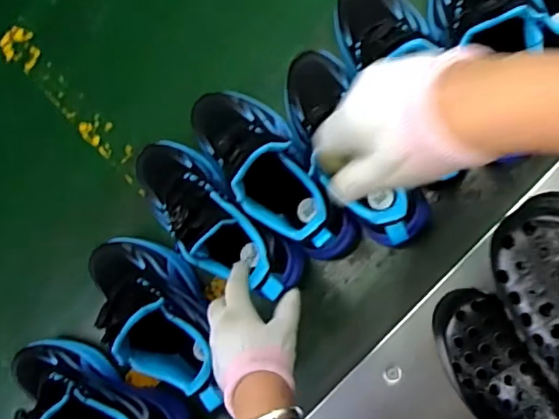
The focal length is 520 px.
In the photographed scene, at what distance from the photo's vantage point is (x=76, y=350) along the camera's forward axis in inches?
26.35

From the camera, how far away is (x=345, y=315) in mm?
586

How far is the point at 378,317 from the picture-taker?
0.561 meters

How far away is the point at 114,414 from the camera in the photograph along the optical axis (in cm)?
56.4

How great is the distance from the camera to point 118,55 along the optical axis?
2.432 ft

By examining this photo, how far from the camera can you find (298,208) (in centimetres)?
58.2

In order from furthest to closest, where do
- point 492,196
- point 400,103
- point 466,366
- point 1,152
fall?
1. point 1,152
2. point 492,196
3. point 466,366
4. point 400,103

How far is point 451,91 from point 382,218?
237mm

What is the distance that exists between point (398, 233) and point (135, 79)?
433mm

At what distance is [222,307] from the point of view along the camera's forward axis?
0.486 metres

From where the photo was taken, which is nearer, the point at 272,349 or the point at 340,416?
the point at 272,349

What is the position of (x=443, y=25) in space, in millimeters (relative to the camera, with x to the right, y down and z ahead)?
(172, -187, 541)

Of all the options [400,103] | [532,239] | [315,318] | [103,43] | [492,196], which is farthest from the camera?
[103,43]

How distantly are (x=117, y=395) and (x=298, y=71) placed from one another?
40.5 centimetres

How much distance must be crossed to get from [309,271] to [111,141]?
0.302 m

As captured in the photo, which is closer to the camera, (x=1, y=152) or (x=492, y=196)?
(x=492, y=196)

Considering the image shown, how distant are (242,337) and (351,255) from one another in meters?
0.189

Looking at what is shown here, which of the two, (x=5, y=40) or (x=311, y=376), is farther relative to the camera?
(x=5, y=40)

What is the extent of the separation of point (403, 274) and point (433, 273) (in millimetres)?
34

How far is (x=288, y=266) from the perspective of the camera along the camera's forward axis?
1.870 ft

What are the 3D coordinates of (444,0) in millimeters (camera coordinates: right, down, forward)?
(171, -210, 537)

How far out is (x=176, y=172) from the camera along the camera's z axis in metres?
0.595

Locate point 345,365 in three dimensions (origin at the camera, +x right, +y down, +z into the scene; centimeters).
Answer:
(7.6, 17.9, 56.8)
